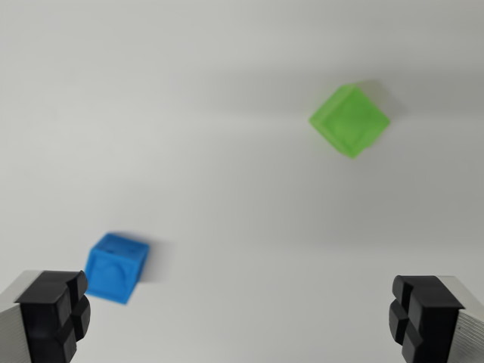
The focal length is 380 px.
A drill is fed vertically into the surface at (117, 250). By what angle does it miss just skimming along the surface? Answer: 1 deg
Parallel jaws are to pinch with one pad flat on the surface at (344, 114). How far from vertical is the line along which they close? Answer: 5 deg
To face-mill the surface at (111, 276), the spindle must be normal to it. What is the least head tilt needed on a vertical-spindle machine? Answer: 2 deg
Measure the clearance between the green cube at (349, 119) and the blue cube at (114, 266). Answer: 0.239 meters
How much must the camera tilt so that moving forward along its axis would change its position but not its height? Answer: 79 deg
